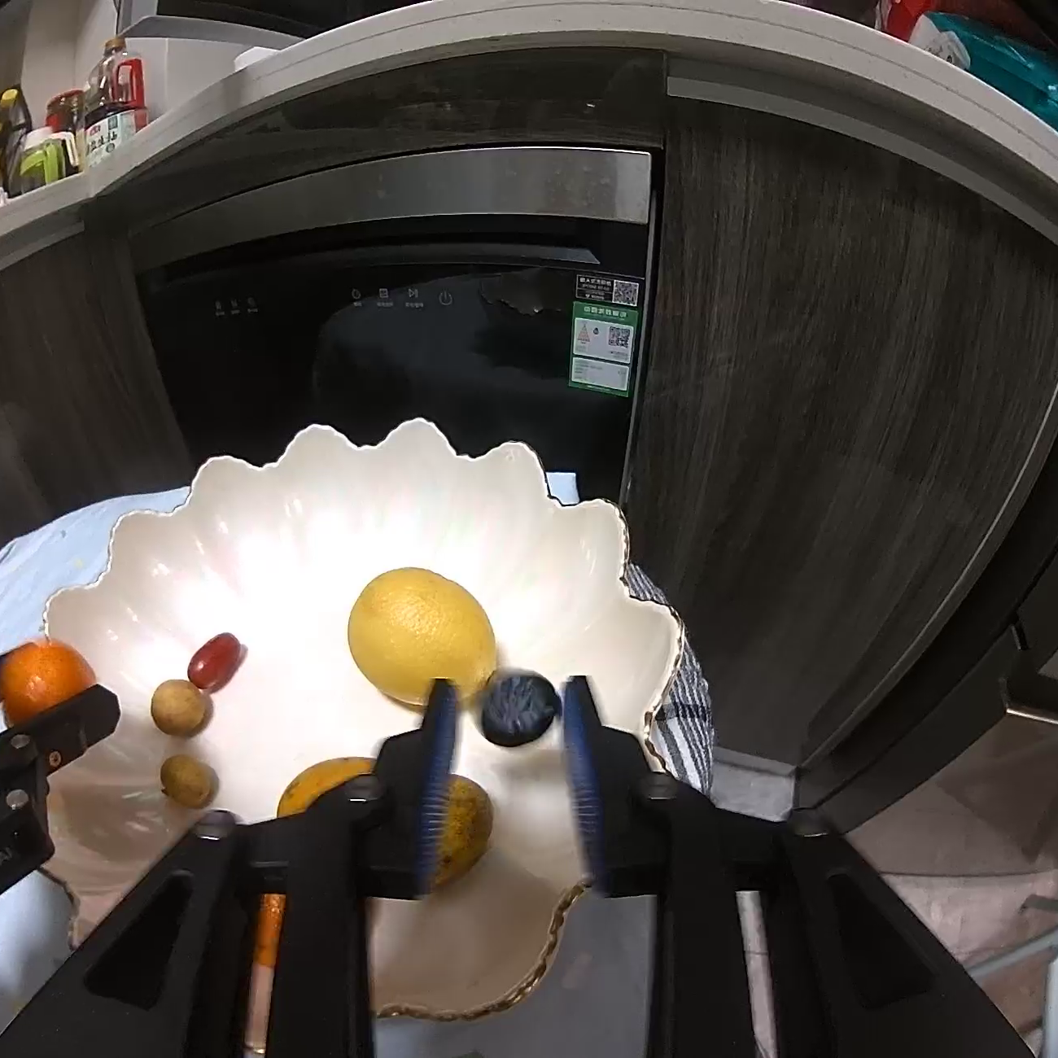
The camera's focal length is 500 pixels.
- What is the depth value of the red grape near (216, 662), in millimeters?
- About 212 millimeters
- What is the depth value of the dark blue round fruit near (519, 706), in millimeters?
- About 118 millimeters
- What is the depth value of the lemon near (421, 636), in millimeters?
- About 182 millimeters
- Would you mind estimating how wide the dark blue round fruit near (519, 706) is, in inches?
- About 0.7 inches
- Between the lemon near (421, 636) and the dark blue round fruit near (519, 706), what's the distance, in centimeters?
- About 7.4 centimeters
